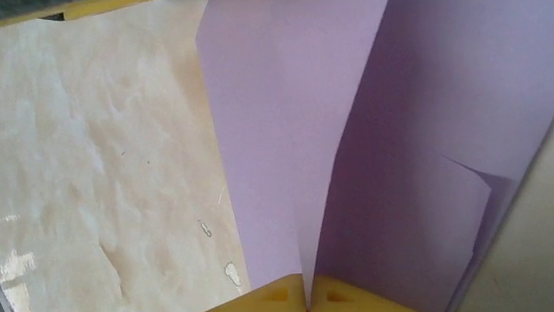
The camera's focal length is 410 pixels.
sideways move needed to align with the paper at pixel x=470, y=95? Tell me briefly.
Something like 3.0 cm right.
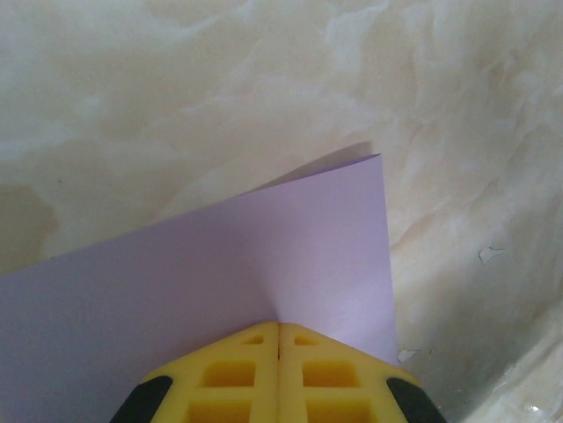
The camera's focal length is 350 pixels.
sideways move needed to align with the sheet at pixel x=264, y=264? Tell me briefly.
Something like 0.4 cm left.
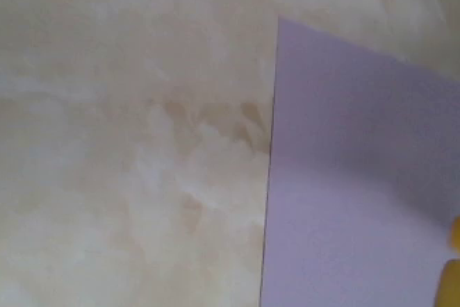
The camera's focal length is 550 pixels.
sideways move needed to align with the paper at pixel x=363, y=247? Tell me briefly.
Something like 8.0 cm right.
